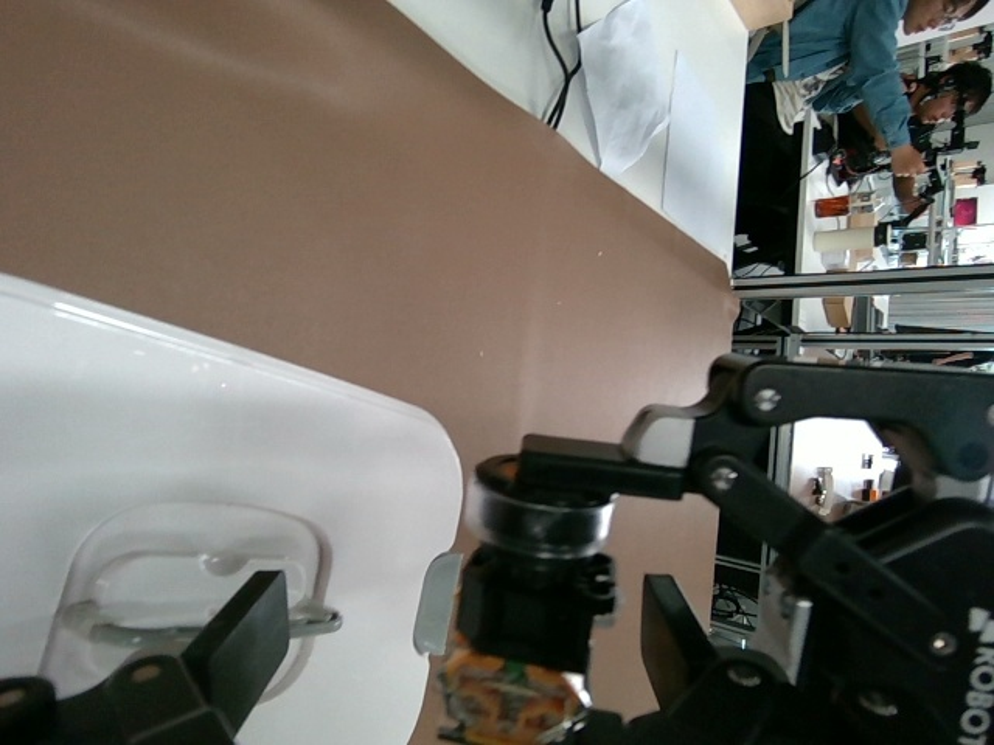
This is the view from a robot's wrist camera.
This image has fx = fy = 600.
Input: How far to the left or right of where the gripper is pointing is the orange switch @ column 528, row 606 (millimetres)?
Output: right by 19
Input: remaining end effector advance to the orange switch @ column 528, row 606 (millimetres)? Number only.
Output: 32
